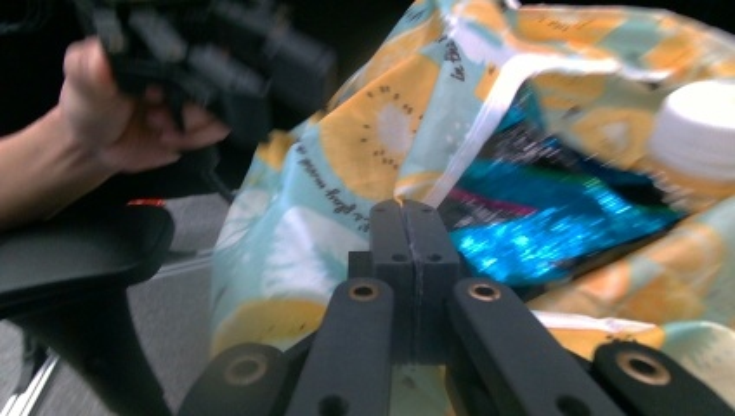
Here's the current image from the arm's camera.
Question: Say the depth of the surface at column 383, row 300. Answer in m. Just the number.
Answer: 0.065

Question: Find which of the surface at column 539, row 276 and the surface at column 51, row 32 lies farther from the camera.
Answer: surface at column 51, row 32

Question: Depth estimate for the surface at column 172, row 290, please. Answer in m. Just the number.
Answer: 1.271

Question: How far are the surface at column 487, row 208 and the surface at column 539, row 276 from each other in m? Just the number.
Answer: 0.027

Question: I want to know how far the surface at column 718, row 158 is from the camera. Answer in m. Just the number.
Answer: 0.104

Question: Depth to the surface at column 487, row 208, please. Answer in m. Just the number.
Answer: 0.114

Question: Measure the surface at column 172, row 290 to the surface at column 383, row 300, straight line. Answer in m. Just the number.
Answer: 1.401

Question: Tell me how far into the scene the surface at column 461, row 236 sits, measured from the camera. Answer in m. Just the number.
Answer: 0.102

